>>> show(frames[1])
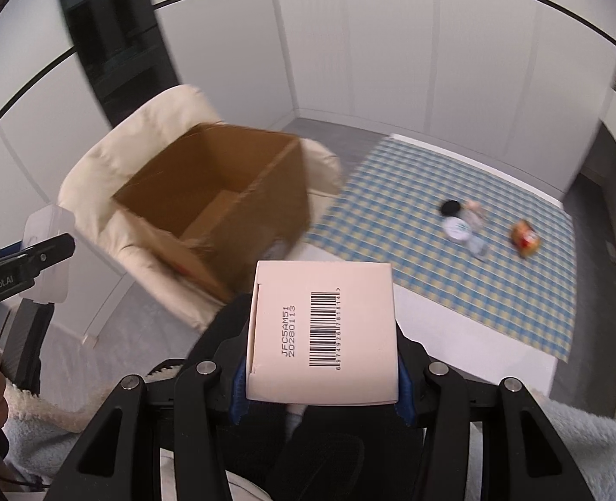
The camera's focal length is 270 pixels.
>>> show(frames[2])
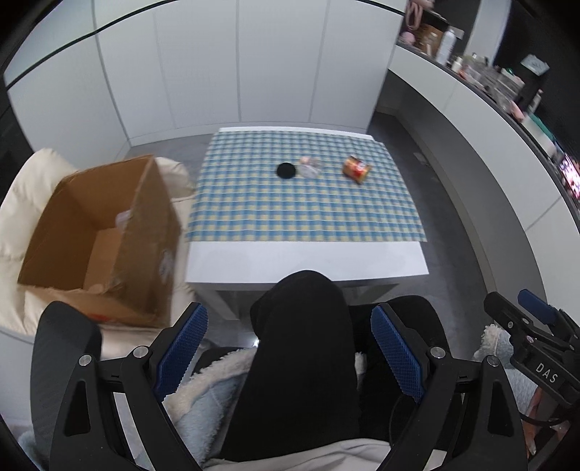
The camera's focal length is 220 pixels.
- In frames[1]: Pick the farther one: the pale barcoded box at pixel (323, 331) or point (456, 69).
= point (456, 69)
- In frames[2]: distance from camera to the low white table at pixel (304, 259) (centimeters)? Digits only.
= 45
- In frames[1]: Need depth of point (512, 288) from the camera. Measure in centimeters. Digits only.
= 39
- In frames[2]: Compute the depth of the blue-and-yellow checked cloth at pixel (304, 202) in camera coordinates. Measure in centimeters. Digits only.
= 52
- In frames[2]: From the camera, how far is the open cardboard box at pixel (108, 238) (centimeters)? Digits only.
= 46
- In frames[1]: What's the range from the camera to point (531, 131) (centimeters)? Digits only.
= 85
